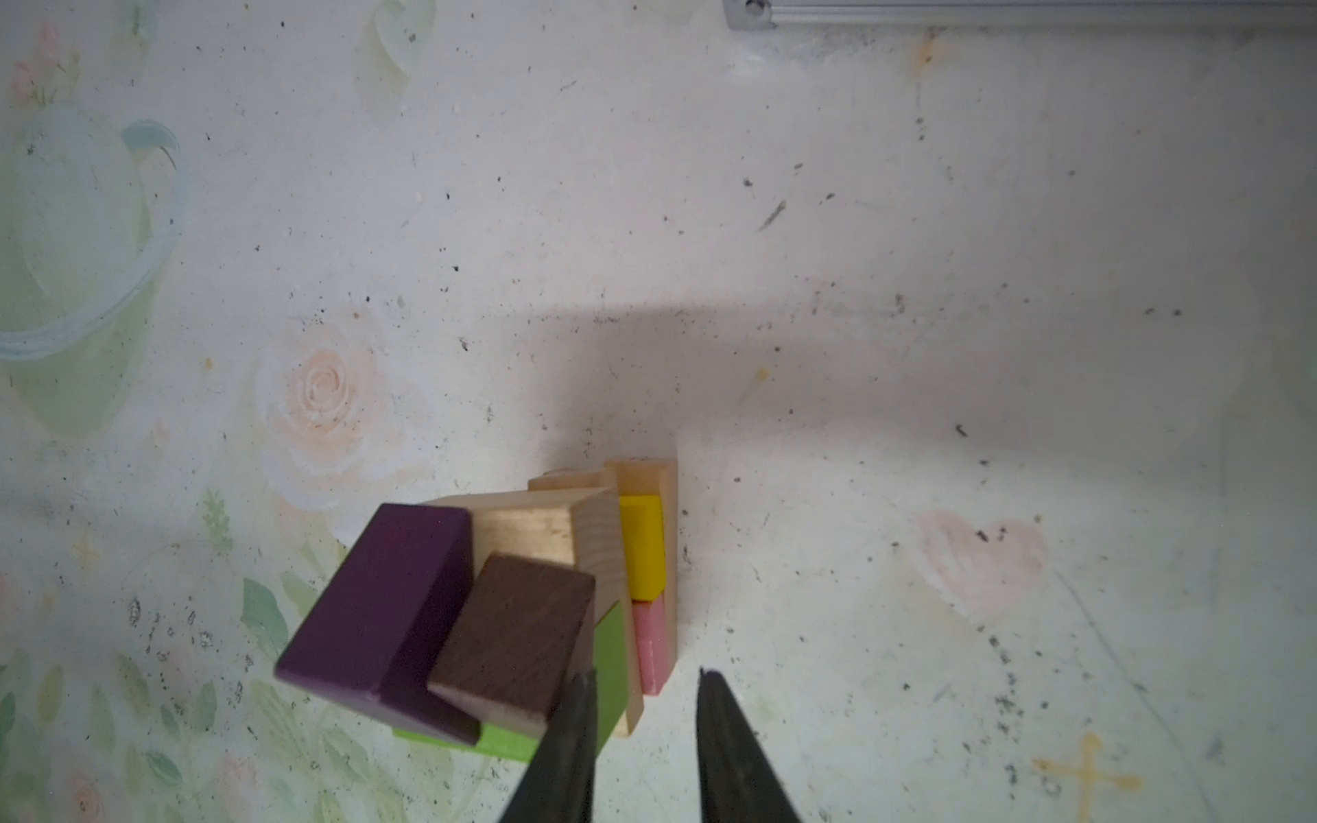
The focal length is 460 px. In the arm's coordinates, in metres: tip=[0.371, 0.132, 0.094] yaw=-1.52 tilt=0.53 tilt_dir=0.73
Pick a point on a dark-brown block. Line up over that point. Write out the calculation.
Dark-brown block: at (518, 644)
Going straight down, the gripper lands at: (718, 567)
Error right in the image ≈ -0.026 m
Error up in the image ≈ 0.008 m, ignoring height (the point only appears below the landing spot because of the viewpoint)
Image right, in the arm's axes = (cos(yaw), sin(yaw)) = (cos(-1.52), sin(-1.52)) = (0.051, -0.999)
Image up, in the arm's axes = (-sin(yaw), cos(yaw)) = (0.999, 0.051)
Move = error right * image right + error up * image up = -0.026 * (0.051, -0.999) + 0.008 * (0.999, 0.051) = (0.007, 0.026) m
Goal = tip + move = (0.371, 0.132) + (0.007, 0.026) = (0.378, 0.158) m
Length of the move = sqrt(0.007^2 + 0.026^2) = 0.027 m
Lined up before the move (within 0.02 m)? 0.027 >= 0.02, so no
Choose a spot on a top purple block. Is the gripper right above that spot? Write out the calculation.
Top purple block: at (359, 655)
Going straight down, the gripper lands at: (718, 567)
Error right in the image ≈ -0.056 m
Error up in the image ≈ 0.008 m, ignoring height (the point only appears below the landing spot because of the viewpoint)
Image right, in the arm's axes = (cos(yaw), sin(yaw)) = (cos(-1.52), sin(-1.52)) = (0.051, -0.999)
Image up, in the arm's axes = (-sin(yaw), cos(yaw)) = (0.999, 0.051)
Move = error right * image right + error up * image up = -0.056 * (0.051, -0.999) + 0.008 * (0.999, 0.051) = (0.005, 0.056) m
Goal = tip + move = (0.371, 0.132) + (0.005, 0.056) = (0.376, 0.188) m
Length of the move = sqrt(0.005^2 + 0.056^2) = 0.056 m
Lined up (within 0.02 m)? 0.056 >= 0.02, so no
